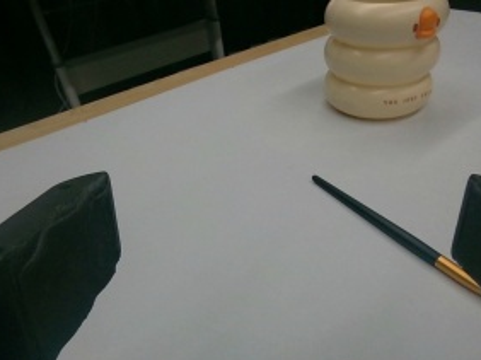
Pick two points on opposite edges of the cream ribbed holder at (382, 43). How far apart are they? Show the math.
Actual size ≈ 9.5 cm
Edges: (326, 59), (437, 59)
Size in pixels = 437 - 326 = 111 px
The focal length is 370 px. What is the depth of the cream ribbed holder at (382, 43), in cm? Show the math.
Distance = focal length * actual size / size in pixels = 370 * 9.5 / 111 = 31.7 cm
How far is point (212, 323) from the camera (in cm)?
19.4
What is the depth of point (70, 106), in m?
1.594
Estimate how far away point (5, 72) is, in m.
1.728
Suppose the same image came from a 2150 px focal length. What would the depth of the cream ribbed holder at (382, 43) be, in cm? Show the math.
Distance = focal length * actual size / size in pixels = 2150 * 9.5 / 111 = 184.0 cm
